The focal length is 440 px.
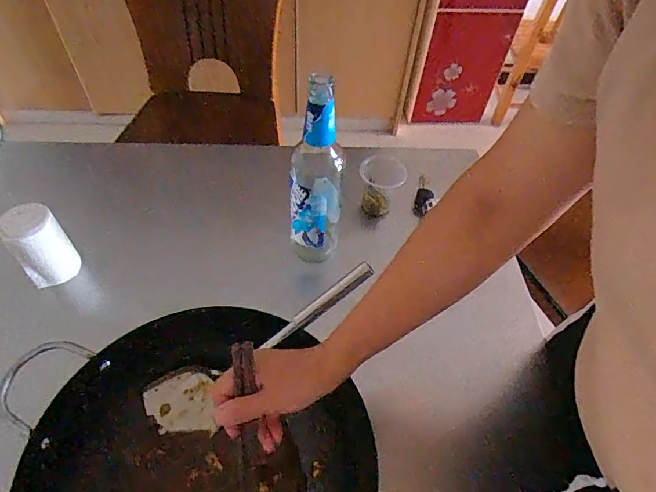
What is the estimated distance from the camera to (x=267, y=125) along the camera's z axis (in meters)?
1.42

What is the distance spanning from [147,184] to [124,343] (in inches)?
14.12

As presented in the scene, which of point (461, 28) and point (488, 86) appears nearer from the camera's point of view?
point (461, 28)

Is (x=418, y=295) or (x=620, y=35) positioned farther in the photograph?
(x=620, y=35)

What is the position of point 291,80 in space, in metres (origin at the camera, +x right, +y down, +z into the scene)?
(-0.117, -0.527, 1.407)

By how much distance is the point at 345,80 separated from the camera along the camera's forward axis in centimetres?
165.6

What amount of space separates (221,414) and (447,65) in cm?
155.0

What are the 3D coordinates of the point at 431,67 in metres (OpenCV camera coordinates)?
(0.364, -0.630, 1.572)

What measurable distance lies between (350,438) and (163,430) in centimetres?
21.9

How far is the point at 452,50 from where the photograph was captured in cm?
156.5

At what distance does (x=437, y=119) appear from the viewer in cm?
176.9

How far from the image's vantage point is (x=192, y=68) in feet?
3.54

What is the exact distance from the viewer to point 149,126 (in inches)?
43.57

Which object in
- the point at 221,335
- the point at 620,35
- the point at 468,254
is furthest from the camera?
the point at 620,35

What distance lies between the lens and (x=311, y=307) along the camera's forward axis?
1.636ft

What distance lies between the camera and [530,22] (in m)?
1.49

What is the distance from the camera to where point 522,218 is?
334 mm

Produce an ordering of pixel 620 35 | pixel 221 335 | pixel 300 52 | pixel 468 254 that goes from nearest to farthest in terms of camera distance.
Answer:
pixel 468 254 → pixel 221 335 → pixel 300 52 → pixel 620 35

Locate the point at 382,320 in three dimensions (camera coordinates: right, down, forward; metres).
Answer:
(0.046, 0.064, 0.378)

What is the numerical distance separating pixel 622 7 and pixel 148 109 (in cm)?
157.1

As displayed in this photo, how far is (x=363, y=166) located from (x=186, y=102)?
0.75 m

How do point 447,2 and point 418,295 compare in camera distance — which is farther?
point 447,2
